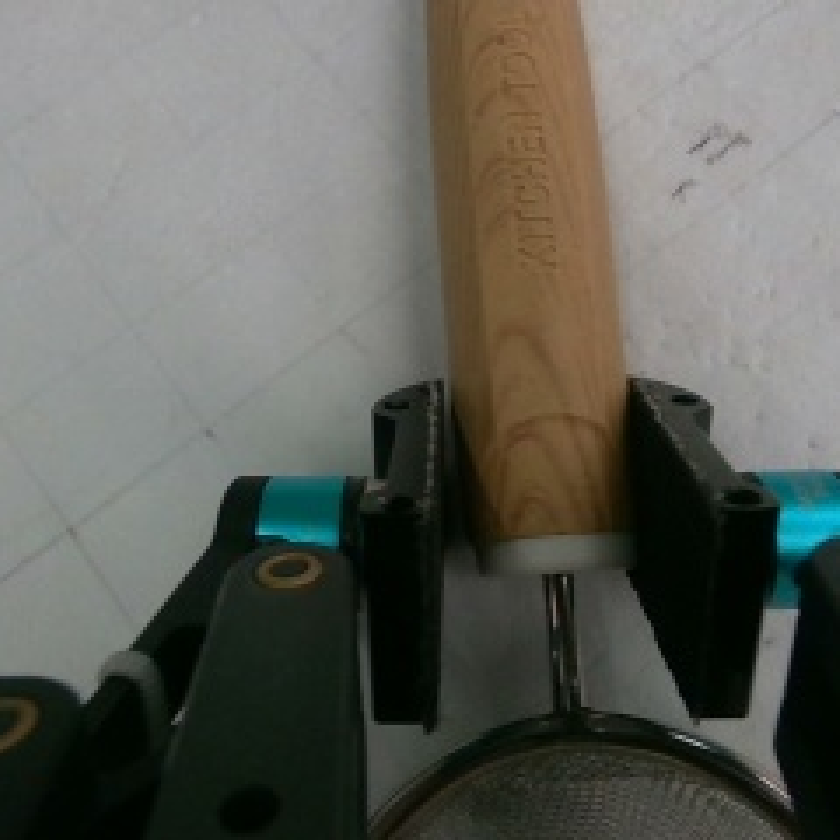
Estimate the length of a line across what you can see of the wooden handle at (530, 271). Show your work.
Real span ≈ 2.0 cm
Edge pixels: (447, 279), (611, 265)
Apparent span = √((611 − 447)² + (279 − 265)²) = 165 px
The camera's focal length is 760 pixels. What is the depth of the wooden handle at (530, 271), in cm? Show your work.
Distance from the camera = focal length × real span / apparent span = 760 × 2.0 / 165 = 9.2 cm
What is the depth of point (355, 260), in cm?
11.4
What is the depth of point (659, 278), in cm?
11.3
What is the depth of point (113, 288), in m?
0.114
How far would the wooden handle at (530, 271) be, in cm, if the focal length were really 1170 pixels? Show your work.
Distance from the camera = focal length × real span / apparent span = 1170 × 2.0 / 165 = 14.2 cm
